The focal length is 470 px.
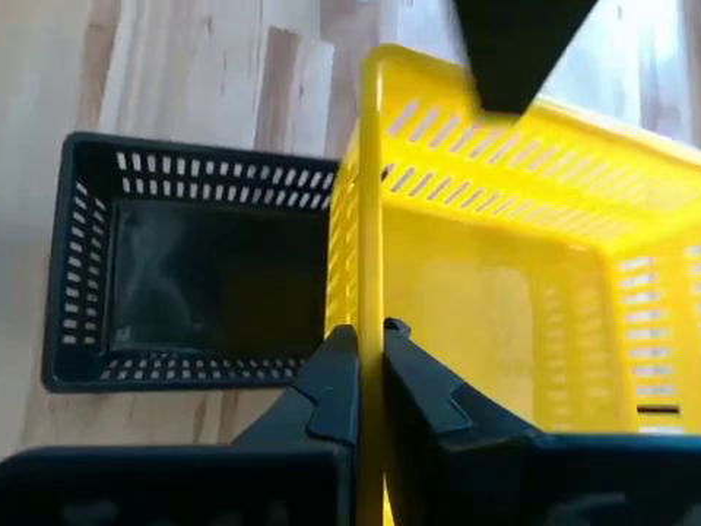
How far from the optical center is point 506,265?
200 mm

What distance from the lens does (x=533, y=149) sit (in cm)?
16.6

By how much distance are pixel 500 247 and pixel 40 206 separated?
0.23m

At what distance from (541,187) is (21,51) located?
0.909ft

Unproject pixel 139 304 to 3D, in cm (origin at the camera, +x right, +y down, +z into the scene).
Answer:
(-11.5, 2.3, 24.9)

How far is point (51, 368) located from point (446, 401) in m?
0.18

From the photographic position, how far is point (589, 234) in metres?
0.22

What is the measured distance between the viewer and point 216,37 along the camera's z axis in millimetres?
291

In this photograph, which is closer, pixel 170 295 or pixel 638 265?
pixel 638 265

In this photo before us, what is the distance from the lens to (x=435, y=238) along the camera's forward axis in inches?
7.41

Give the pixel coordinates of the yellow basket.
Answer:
[544, 278]

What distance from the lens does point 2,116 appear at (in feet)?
0.79

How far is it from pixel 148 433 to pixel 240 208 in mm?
133

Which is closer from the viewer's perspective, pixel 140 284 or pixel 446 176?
pixel 446 176

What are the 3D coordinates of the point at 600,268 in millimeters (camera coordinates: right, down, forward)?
(113, 2, 224)

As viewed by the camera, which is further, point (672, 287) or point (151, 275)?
point (151, 275)

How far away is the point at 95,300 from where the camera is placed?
0.23m

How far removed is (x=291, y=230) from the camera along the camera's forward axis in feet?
0.94
